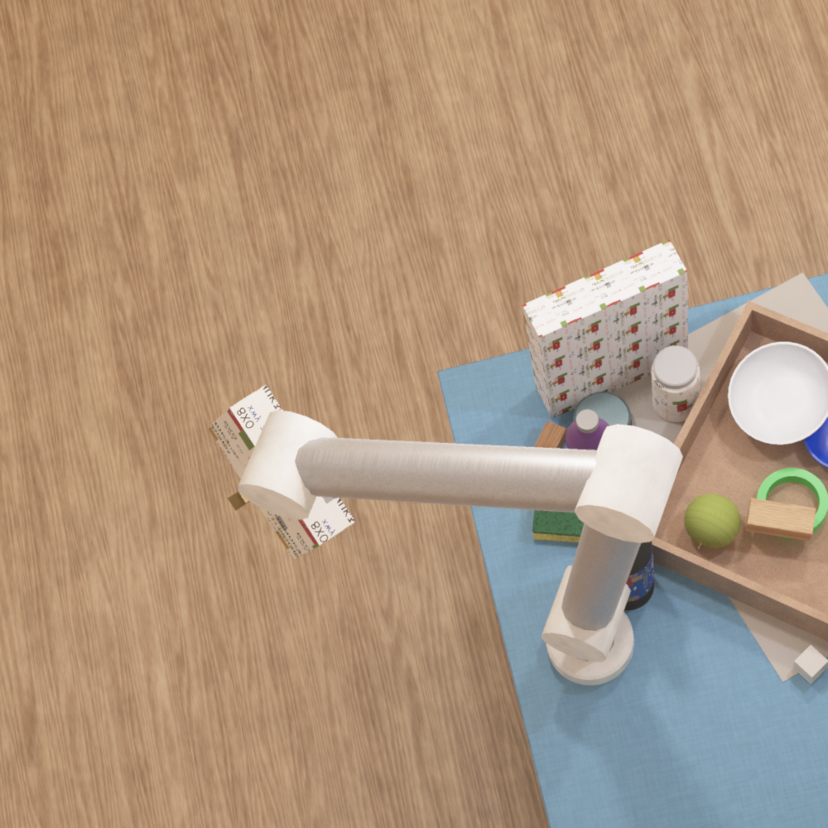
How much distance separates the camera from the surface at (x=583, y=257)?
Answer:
13.3 ft
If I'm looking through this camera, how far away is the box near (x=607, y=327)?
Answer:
9.8 ft
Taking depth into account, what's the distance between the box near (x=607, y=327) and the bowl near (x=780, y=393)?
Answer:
1.0 ft
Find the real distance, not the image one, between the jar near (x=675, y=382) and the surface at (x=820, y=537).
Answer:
1.0 ft
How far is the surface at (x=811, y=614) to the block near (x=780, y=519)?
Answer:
0.5 ft
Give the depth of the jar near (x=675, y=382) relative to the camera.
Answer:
10.0 ft
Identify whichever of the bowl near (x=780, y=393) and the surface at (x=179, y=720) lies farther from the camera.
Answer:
the surface at (x=179, y=720)
